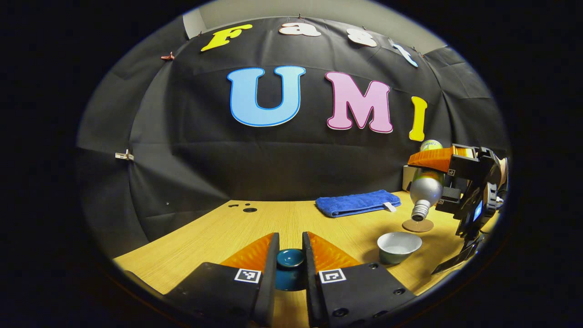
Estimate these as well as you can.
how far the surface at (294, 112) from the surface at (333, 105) 0.18 metres
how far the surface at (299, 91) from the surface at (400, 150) 0.62 metres
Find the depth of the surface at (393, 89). 0.54 metres
